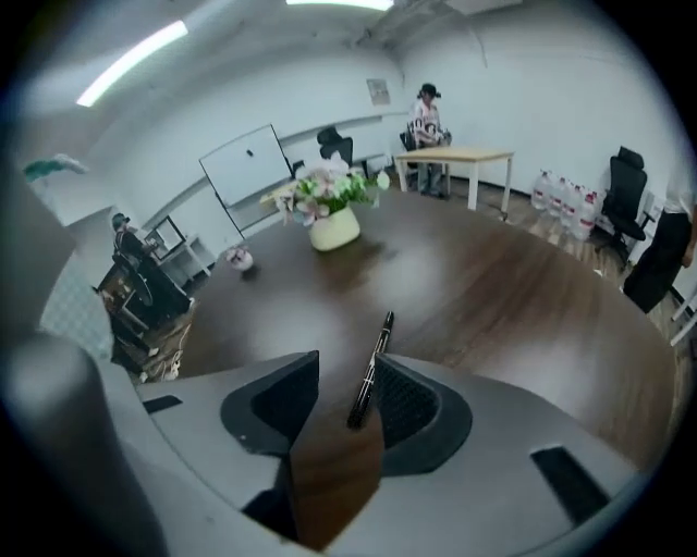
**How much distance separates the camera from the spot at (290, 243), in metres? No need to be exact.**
0.49 m, roughly.

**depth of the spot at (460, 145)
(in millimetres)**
The camera is 2171 mm from the spot at (460, 145).

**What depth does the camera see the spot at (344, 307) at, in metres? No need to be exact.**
Somewhere near 0.26 m.

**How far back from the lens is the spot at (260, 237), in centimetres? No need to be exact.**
Roughly 63 cm.

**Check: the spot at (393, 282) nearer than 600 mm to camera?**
Yes.

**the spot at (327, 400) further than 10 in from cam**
No.

